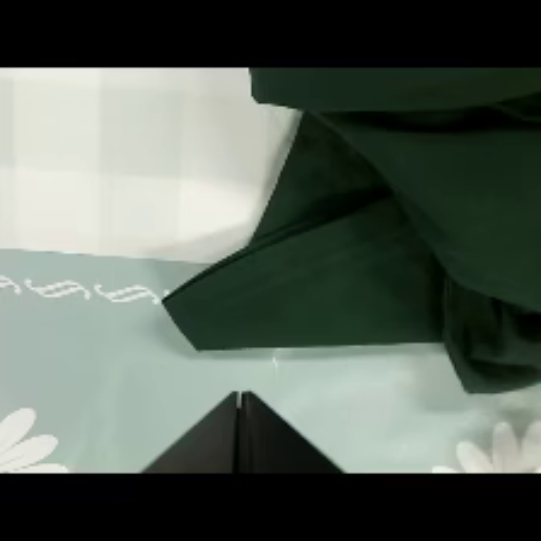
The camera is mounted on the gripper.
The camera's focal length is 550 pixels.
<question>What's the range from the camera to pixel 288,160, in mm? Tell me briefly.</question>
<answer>Approximately 275 millimetres.</answer>
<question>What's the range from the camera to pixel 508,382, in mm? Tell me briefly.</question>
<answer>Approximately 269 millimetres.</answer>
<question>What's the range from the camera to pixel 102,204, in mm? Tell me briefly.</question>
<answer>Approximately 285 millimetres.</answer>
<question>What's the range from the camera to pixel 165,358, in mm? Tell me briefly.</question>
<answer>Approximately 305 millimetres.</answer>
